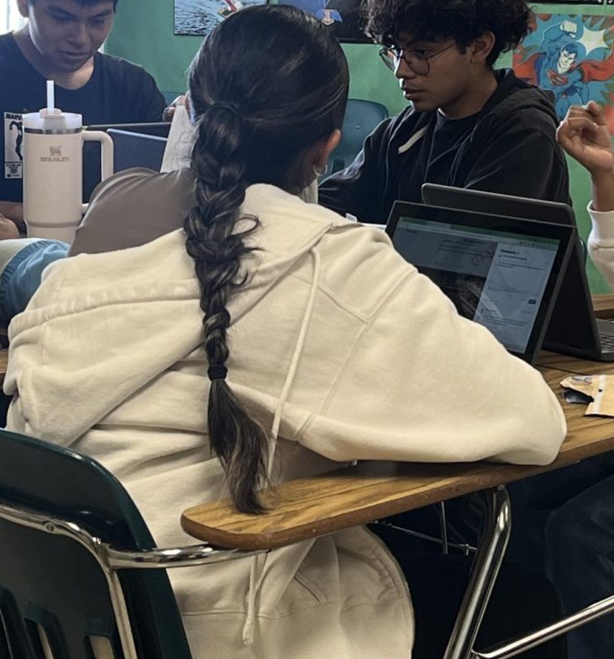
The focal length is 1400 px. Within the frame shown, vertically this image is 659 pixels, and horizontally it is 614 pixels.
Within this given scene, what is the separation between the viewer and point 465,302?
192 cm

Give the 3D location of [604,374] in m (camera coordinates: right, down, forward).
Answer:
(0.39, 0.06, 1.85)

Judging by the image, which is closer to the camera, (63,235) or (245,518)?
(245,518)

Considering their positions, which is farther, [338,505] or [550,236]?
[550,236]

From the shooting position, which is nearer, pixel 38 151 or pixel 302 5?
pixel 38 151

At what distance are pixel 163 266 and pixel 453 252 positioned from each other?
2.03 feet

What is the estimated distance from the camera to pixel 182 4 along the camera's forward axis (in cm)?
446

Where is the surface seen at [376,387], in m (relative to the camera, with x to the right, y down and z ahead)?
(0.07, 0.06, 1.40)

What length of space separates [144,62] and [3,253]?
2548mm

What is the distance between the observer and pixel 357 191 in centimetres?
281

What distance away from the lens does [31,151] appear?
89.8 inches

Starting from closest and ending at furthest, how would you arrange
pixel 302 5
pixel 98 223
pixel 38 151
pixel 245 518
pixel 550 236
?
pixel 245 518 → pixel 98 223 → pixel 550 236 → pixel 38 151 → pixel 302 5

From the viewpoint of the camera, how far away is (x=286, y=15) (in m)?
1.50

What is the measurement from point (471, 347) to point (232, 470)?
277 millimetres

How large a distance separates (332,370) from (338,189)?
1.43 m

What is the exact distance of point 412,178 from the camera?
273 centimetres

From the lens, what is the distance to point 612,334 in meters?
2.15

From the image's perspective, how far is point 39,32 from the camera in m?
3.18

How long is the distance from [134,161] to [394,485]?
4.27 ft

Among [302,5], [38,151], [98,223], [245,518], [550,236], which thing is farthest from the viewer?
[302,5]

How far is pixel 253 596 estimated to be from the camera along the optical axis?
4.60 feet

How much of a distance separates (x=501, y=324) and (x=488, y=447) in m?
0.48

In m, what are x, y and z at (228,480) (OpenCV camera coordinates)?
(-0.07, 0.14, 1.34)
